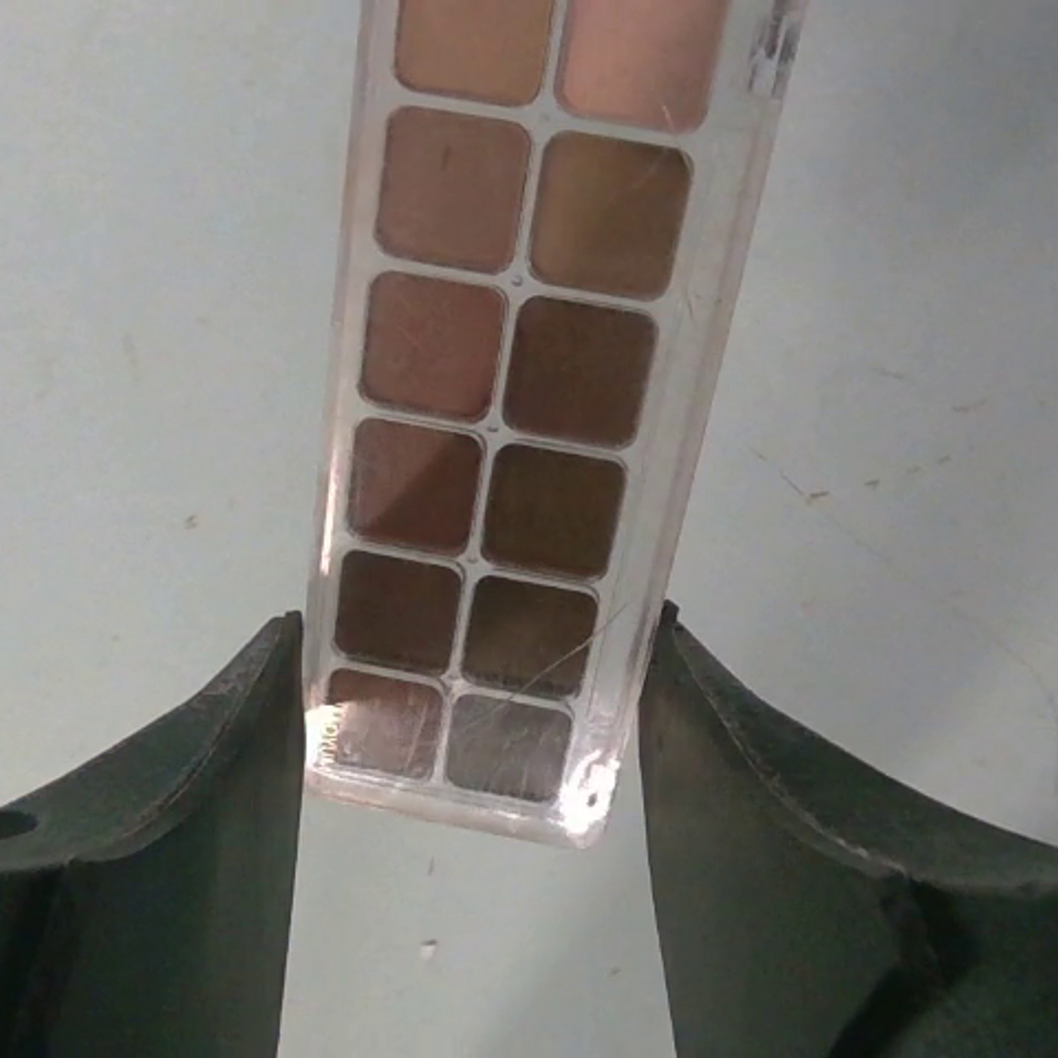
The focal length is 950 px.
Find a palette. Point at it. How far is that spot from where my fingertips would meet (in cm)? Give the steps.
Where the fingertips would meet: pixel (478, 637), depth ≈ 14.9 cm
Palette: pixel (560, 126), depth ≈ 12.2 cm
Forward = object depth - fingertip depth = 12.2 - 14.9 = -2.7 cm
Right of the fingertips ≈ 1.1 cm
Down from the fingertips ≈ -6.9 cm
Distance = sqrt(forward^2 + right^2 + down^2) = sqrt((-2.7)^2 + 1.1^2 + (-6.9)^2) = 7.5 cm
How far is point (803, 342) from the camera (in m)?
0.32
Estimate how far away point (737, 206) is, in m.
0.12
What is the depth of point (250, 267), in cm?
31.5
